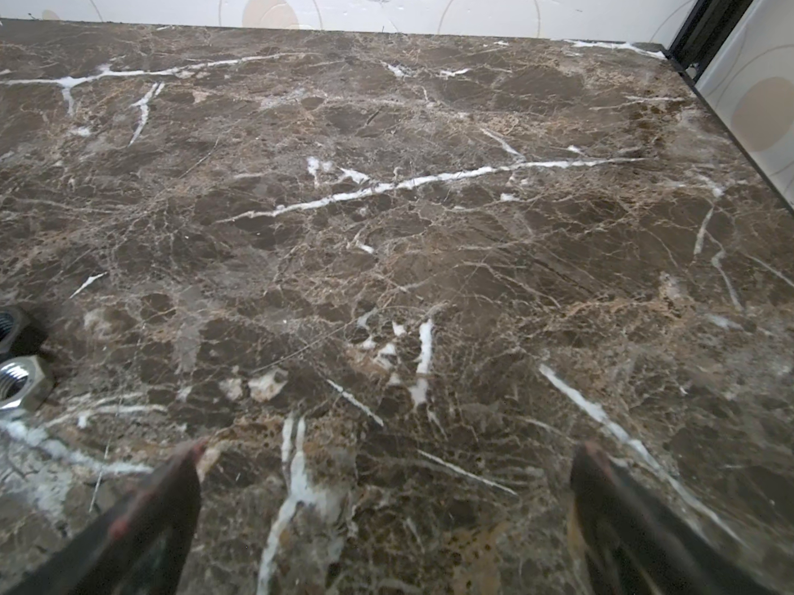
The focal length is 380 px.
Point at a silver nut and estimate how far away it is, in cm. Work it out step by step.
Position in the image: (14, 389)
Edges: (6, 361), (21, 413)
Size in pixels = √((21 - 6)² + (413 - 361)²) = 54 px
Real size ≈ 2.3 cm
Depth = focal length · real size / size in pixels = 380 · 2.3 / 54 = 16.2 cm
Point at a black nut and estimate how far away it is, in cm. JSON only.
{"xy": [3, 337], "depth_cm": 16.7}
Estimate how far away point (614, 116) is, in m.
0.288
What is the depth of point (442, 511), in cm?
14.2
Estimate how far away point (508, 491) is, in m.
0.146
